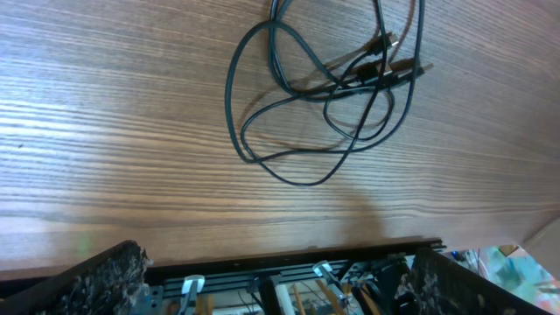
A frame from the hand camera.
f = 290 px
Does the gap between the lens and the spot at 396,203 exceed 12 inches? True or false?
True.
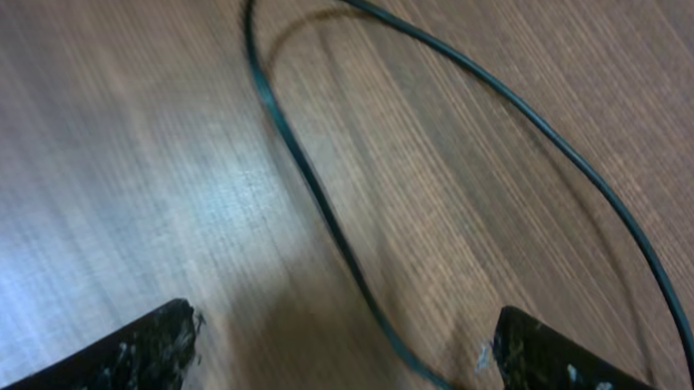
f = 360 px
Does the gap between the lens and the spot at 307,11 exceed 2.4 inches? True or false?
True.
